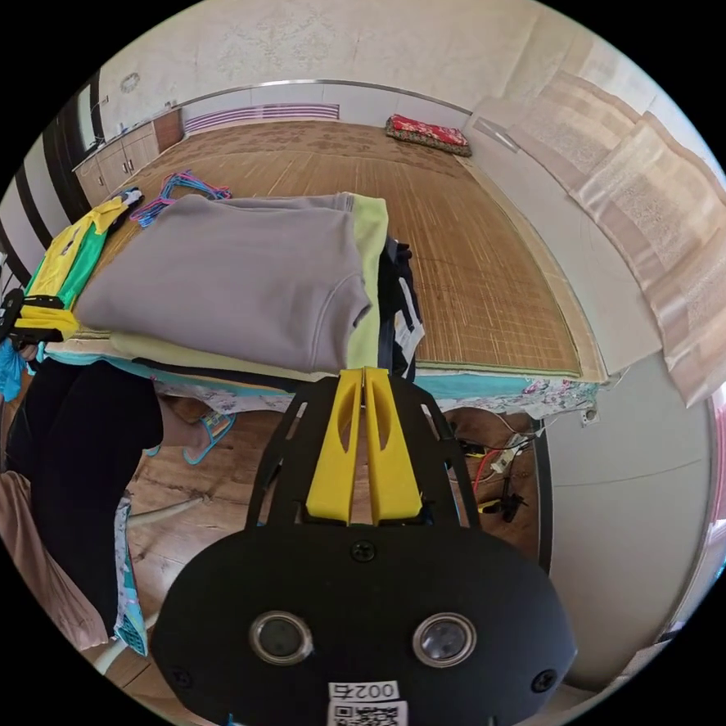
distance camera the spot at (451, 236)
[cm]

About 70.0cm.

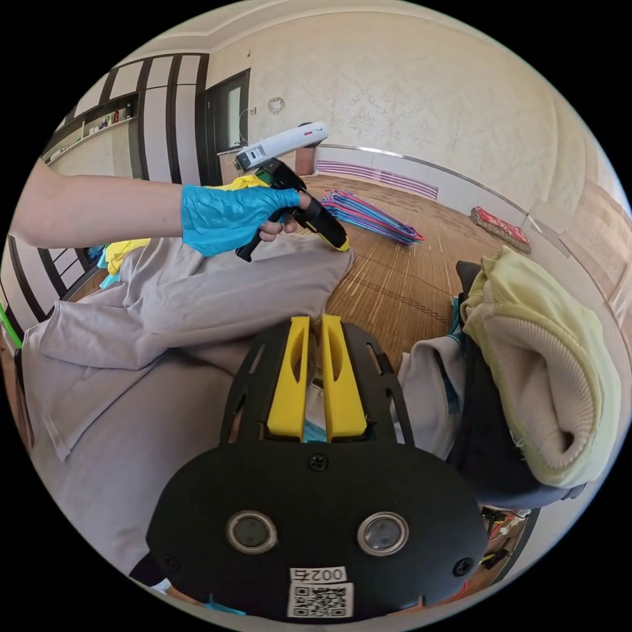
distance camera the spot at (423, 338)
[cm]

About 28.0cm.

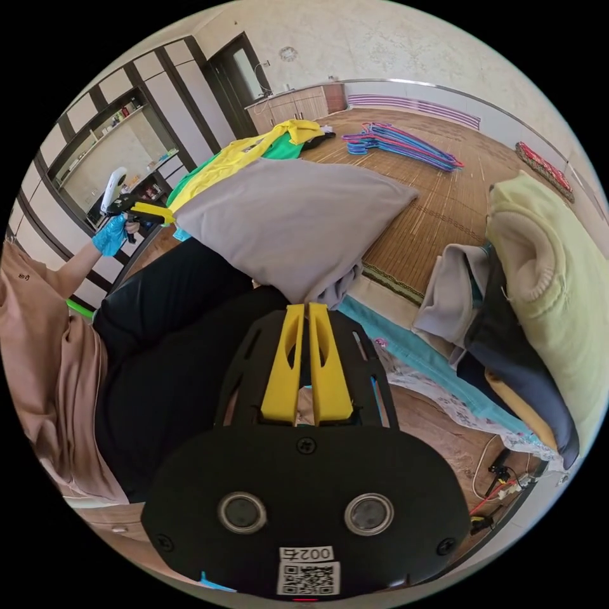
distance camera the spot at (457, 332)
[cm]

About 17.7cm.

